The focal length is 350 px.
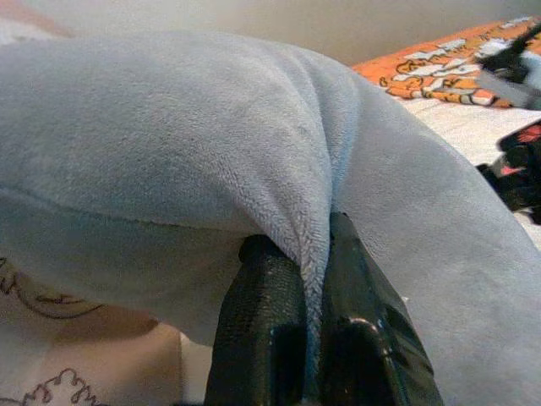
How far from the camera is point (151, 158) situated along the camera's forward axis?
0.076 m

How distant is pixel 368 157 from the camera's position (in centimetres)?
12.1

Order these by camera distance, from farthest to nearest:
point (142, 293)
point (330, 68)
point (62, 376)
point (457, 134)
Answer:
point (457, 134) → point (62, 376) → point (330, 68) → point (142, 293)

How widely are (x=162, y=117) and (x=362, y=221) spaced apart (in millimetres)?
69

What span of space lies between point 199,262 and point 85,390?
17.3 cm

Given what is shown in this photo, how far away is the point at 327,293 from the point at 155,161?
46mm

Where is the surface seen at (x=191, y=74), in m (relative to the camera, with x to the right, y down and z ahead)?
(-0.021, -0.034, 0.088)

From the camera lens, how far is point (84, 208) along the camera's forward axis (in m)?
0.078

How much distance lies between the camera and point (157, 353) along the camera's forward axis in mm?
260

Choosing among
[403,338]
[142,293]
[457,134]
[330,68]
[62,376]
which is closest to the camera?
[403,338]

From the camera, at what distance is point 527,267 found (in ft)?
0.356

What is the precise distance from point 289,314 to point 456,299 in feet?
0.214

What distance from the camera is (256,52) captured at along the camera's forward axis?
0.118m

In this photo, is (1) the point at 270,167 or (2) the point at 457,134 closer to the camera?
(1) the point at 270,167

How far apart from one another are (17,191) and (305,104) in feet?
0.256

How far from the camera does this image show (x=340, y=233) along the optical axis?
7.4 centimetres

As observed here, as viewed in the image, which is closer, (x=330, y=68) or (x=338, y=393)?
(x=338, y=393)

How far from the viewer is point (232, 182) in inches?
2.88

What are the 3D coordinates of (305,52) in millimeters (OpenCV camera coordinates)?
(14, -66, 147)

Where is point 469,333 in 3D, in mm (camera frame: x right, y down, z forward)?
(54, 35, 95)

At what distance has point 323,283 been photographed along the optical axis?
6.6cm

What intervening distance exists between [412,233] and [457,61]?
111.8 centimetres

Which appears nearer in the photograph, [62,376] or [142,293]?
[142,293]
